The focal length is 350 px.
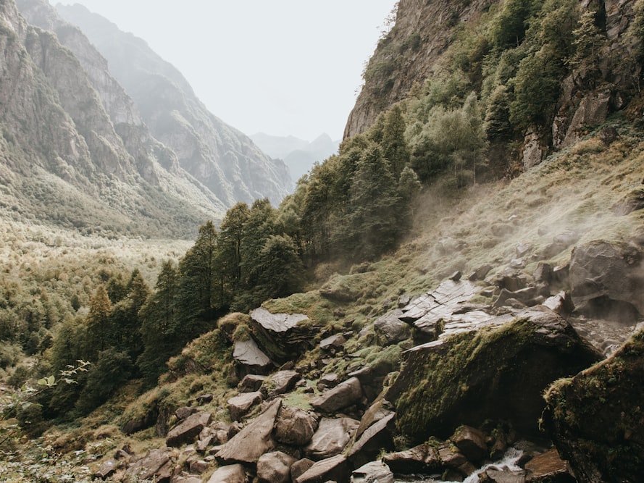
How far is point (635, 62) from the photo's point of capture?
2417 centimetres

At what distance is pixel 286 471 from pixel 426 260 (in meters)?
15.0

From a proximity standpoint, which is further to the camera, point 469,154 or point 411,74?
point 411,74

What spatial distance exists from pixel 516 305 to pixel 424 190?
77.6 feet

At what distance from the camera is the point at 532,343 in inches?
331

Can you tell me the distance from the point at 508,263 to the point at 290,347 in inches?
494

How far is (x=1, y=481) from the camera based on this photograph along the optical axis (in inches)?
206

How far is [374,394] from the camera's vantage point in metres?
13.1

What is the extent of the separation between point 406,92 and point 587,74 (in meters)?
37.6

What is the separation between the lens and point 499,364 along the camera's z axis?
8.68 meters

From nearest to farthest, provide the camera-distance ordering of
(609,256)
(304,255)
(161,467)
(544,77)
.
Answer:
1. (609,256)
2. (161,467)
3. (544,77)
4. (304,255)

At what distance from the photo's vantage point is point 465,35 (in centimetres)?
5182

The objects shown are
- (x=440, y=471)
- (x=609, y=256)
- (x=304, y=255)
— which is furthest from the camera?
(x=304, y=255)

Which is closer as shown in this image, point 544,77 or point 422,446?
point 422,446

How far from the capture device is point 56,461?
6.91m

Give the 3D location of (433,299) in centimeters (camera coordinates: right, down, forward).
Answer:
(462, 242, 1494)

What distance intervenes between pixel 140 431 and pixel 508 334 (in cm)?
2485

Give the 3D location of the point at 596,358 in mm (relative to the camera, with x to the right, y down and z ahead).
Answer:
(6123, 2628, 8140)

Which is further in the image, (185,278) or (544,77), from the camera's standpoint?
(185,278)

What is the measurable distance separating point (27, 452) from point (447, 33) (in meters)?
70.1

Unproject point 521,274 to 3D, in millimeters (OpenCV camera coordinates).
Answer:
(7288, 1198, 13225)

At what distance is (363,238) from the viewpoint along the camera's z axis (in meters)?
30.8

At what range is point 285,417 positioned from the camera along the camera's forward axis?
40.7 feet
